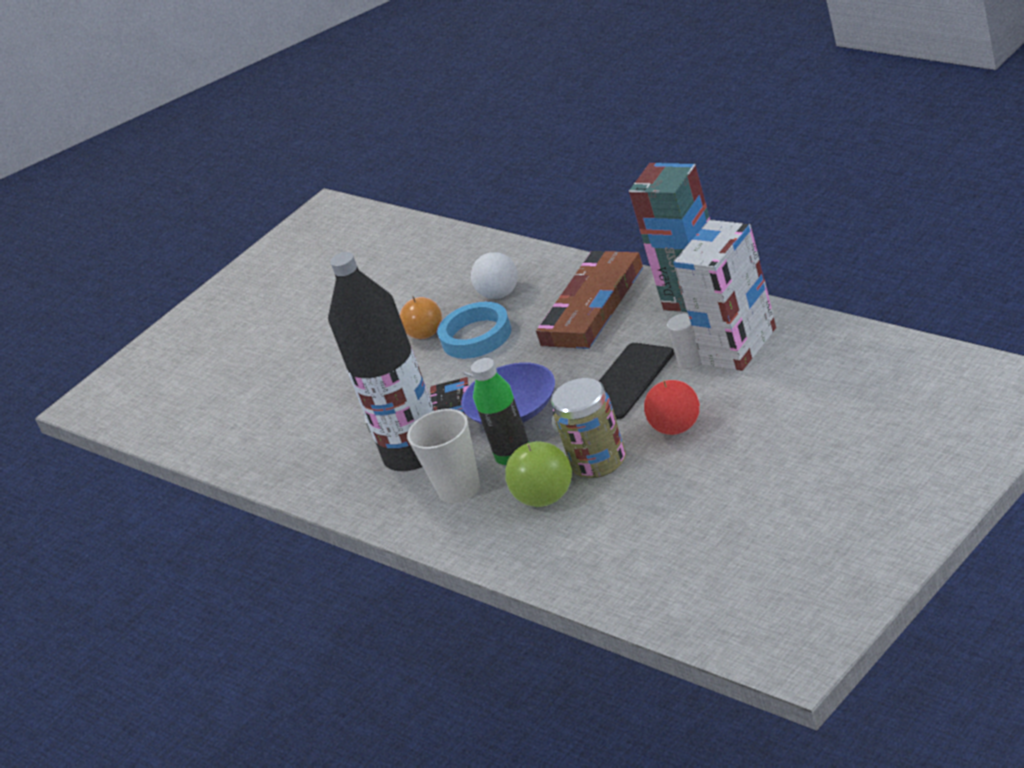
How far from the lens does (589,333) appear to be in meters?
3.205

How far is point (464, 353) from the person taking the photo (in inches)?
128.64

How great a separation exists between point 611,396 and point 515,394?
0.144 meters

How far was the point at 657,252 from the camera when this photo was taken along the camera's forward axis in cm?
317.1

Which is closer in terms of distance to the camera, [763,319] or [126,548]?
[763,319]

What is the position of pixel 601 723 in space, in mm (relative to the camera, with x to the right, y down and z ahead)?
(135, 511, 3554)

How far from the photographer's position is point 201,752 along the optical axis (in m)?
3.751

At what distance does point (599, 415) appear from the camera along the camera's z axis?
115.01 inches

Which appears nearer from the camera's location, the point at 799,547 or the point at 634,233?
the point at 799,547

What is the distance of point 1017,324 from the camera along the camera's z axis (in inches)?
160.08

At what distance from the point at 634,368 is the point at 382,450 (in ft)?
1.150

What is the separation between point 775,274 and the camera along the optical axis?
14.407 ft

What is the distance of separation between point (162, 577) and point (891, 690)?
1371mm

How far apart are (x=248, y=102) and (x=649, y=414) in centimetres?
280.6

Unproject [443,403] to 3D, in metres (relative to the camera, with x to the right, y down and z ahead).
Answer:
(-0.093, 0.026, 3.199)

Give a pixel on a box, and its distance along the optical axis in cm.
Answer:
(589, 299), 325.6 cm

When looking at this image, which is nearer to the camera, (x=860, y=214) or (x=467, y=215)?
(x=860, y=214)

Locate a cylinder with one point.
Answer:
(683, 341)

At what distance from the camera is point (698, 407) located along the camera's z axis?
2.982 metres
